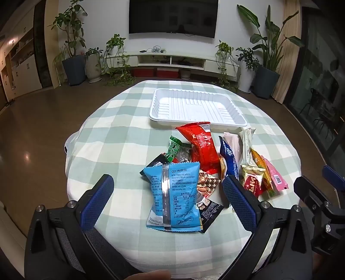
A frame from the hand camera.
In this image, the depth of the spot at pixel (x=273, y=144) is roughly 31 cm.
The spot at pixel (x=111, y=43) is at a depth of 147 cm.
Of the brown patterned packet near (x=208, y=183) and the green wrapper near (x=175, y=148), the camera is closer to the brown patterned packet.
The desk near (x=108, y=133) has a depth from the camera of 30 cm.
distance from the green wrapper near (x=175, y=148) to the spot at pixel (x=111, y=43) is roughly 206 cm
